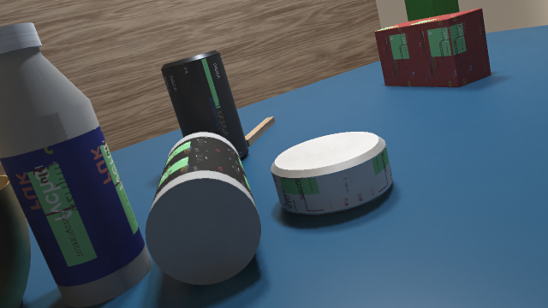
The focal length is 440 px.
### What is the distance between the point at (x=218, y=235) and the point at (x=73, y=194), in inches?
3

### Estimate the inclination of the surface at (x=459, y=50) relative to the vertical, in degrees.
0

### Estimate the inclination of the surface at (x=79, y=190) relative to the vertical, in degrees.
0

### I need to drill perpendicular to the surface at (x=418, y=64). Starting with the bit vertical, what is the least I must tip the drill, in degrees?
90

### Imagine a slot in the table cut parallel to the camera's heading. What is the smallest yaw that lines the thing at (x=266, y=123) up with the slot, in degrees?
21

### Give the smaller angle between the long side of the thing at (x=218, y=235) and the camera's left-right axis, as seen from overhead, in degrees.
81

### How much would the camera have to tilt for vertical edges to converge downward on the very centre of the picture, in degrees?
75

